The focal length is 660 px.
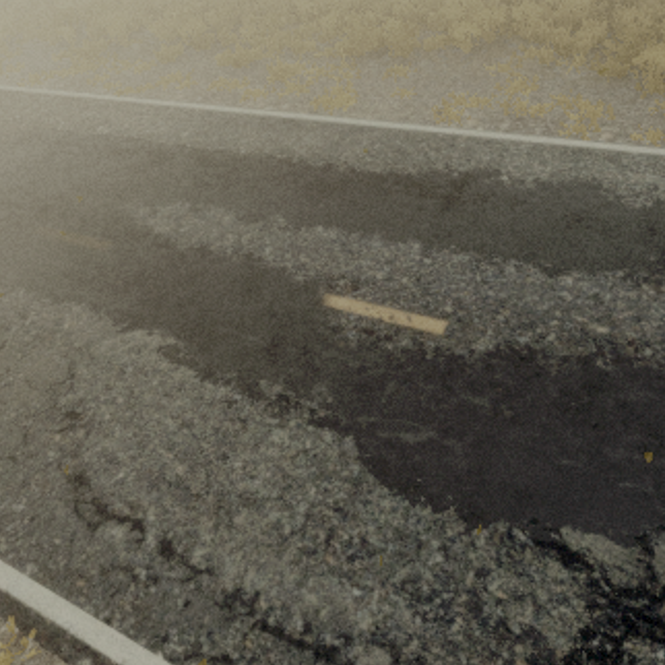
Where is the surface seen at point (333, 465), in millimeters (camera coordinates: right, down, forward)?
(33, 1136, 6322)

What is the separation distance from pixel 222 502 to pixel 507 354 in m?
2.98

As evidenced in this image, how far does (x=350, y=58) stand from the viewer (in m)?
11.9

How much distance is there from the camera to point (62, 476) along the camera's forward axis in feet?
23.2

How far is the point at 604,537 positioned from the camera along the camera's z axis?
533cm

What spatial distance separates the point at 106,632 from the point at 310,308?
343 cm

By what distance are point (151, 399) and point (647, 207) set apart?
19.5ft

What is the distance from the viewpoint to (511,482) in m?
5.78

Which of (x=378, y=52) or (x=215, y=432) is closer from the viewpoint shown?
(x=215, y=432)

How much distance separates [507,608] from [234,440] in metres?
2.86

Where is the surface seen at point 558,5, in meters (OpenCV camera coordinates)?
(4.23, -6.09, 11.18)

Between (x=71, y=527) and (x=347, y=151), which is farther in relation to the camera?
(x=347, y=151)

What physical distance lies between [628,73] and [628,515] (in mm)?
7235

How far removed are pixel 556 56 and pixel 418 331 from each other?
21.0ft

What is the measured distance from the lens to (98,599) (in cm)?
623

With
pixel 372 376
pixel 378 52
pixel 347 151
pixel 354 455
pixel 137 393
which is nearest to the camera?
pixel 354 455

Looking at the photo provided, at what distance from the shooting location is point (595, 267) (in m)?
6.95

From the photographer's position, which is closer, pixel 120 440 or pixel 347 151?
pixel 120 440

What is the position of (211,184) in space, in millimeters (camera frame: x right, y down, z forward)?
(-1782, -2230, 9720)

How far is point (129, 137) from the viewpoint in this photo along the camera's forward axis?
37.3 feet

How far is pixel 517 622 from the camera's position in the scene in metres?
5.19

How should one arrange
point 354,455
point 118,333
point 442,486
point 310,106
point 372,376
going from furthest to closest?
point 310,106
point 118,333
point 372,376
point 354,455
point 442,486

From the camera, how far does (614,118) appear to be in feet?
28.9
